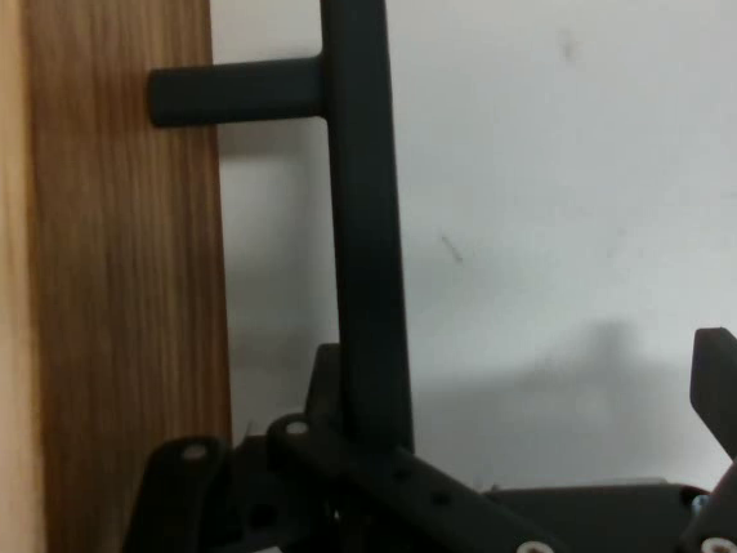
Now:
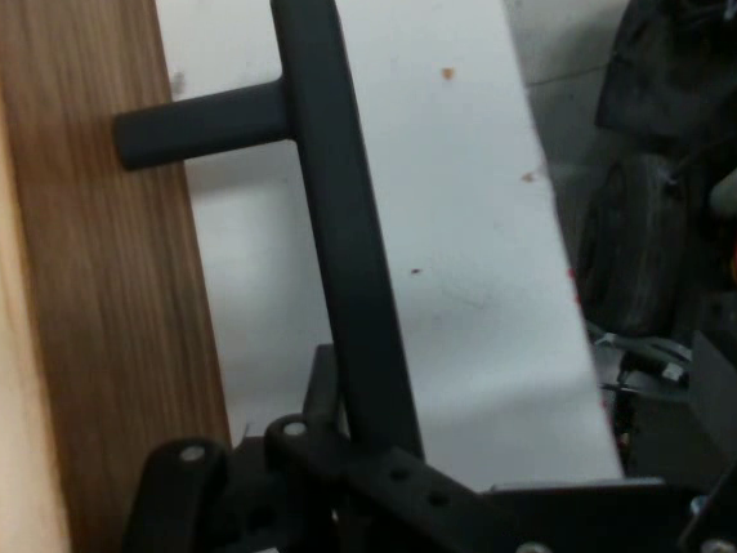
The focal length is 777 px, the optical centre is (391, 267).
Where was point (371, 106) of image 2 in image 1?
out of view
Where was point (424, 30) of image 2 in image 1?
out of view
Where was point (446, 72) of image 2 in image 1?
out of view
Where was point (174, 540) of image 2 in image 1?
on the gripper
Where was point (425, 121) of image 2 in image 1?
out of view
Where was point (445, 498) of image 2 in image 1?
on the gripper
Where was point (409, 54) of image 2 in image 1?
out of view
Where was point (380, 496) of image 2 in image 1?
on the gripper
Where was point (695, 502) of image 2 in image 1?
on the gripper
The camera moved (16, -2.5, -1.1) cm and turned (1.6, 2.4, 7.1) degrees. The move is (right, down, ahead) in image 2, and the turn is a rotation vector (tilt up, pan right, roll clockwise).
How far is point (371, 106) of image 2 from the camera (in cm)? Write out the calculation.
In image 1: out of view, so can't triangulate
Depth: about 24.2 cm
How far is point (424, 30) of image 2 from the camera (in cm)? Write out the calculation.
In image 1: out of view, so can't triangulate
Depth: about 24.2 cm
